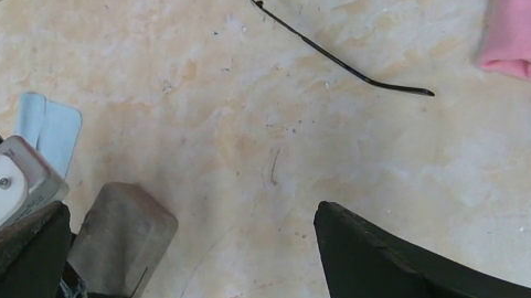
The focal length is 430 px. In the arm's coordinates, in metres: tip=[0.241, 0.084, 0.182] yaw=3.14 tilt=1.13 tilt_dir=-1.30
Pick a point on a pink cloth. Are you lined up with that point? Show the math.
Pink cloth: at (521, 46)
Spot straight below the gripper: (324, 219)
Offset right in the picture ≈ 0.118 m
Offset up in the picture ≈ 0.087 m
Picture right, in the arm's axes = (cos(yaw), sin(yaw)) = (cos(3.14), sin(3.14)) = (-1.000, 0.002)
Picture up, in the arm's axes = (-sin(yaw), cos(yaw)) = (-0.002, -1.000)
Move = offset right * picture right + offset up * picture up = 0.118 * (-1.000, 0.002) + 0.087 * (-0.002, -1.000) = (-0.118, -0.087) m
New position = tip + move = (0.241, 0.084) + (-0.118, -0.087) = (0.123, -0.003) m
Distance to move = sqrt((-0.118)^2 + (-0.087)^2) = 0.147 m
Lined up (within 0.02 m)? 0.147 >= 0.02, so no
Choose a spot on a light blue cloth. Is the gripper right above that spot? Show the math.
Light blue cloth: at (48, 124)
Spot straight below the gripper: (324, 219)
Offset right in the picture ≈ -0.278 m
Offset up in the picture ≈ 0.100 m
Picture right, in the arm's axes = (cos(yaw), sin(yaw)) = (cos(3.14), sin(3.14)) = (-1.000, 0.002)
Picture up, in the arm's axes = (-sin(yaw), cos(yaw)) = (-0.002, -1.000)
Move = offset right * picture right + offset up * picture up = -0.278 * (-1.000, 0.002) + 0.100 * (-0.002, -1.000) = (0.278, -0.101) m
New position = tip + move = (0.241, 0.084) + (0.278, -0.101) = (0.519, -0.017) m
Distance to move = sqrt(0.278^2 + (-0.101)^2) = 0.296 m
Lined up (within 0.02 m)? 0.296 >= 0.02, so no
